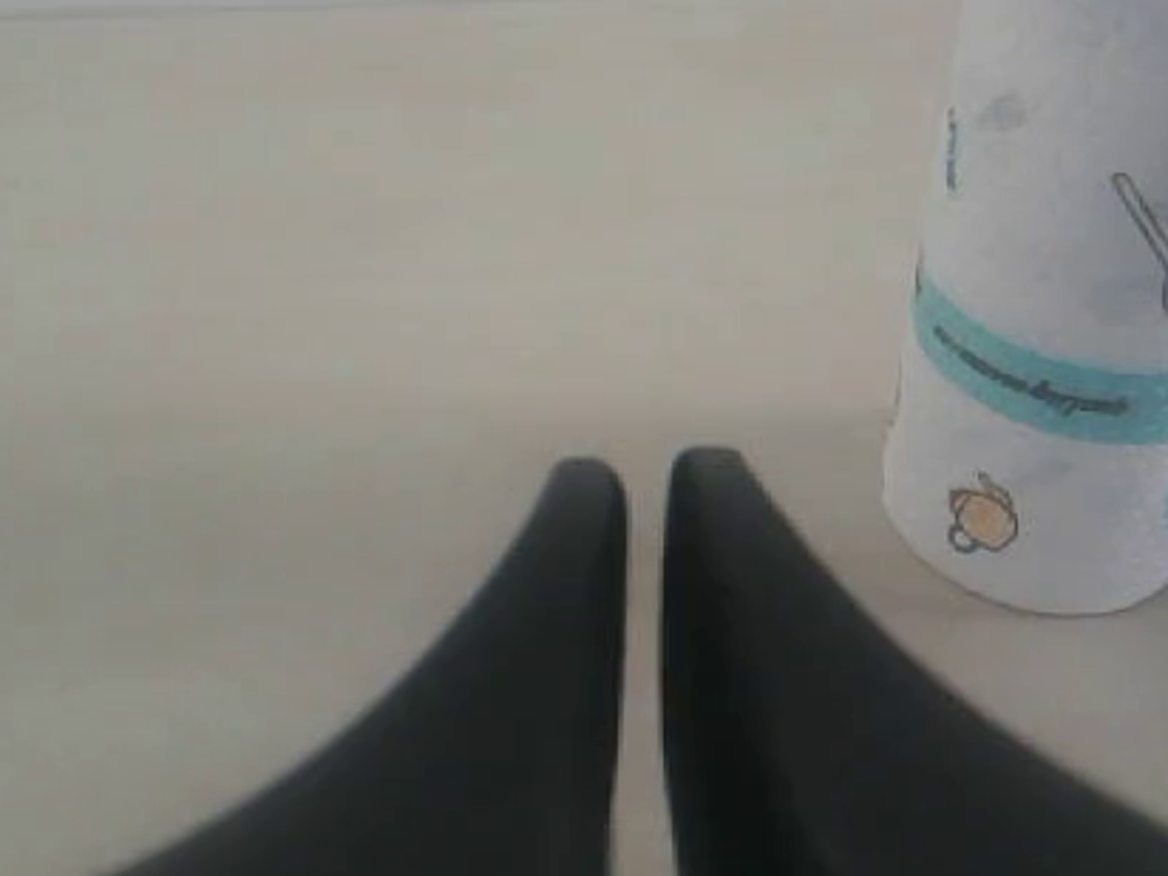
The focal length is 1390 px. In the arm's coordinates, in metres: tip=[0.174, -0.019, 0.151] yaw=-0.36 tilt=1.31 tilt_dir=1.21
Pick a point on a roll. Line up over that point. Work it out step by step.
Roll: at (1149, 197)
Spot straight below the gripper: below the image
Gap right in the image ≈ 0.098 m
Gap up in the image ≈ 0.149 m
Image right, in the arm's axes = (cos(yaw), sin(yaw)) = (cos(-0.36), sin(-0.36)) = (0.936, -0.352)
Image up, in the arm's axes = (-sin(yaw), cos(yaw)) = (0.352, 0.936)
Move = gap right × image right + gap up × image up = 0.098 × (0.936, -0.352) + 0.149 × (0.352, 0.936) = (0.144, 0.105) m
New position = tip + move = (0.174, -0.019) + (0.144, 0.105) = (0.318, 0.086) m
Distance to move = √(0.144² + 0.105²) = 0.178 m
Already lined up (within 0.02 m)? 0.178 ≥ 0.02, so no
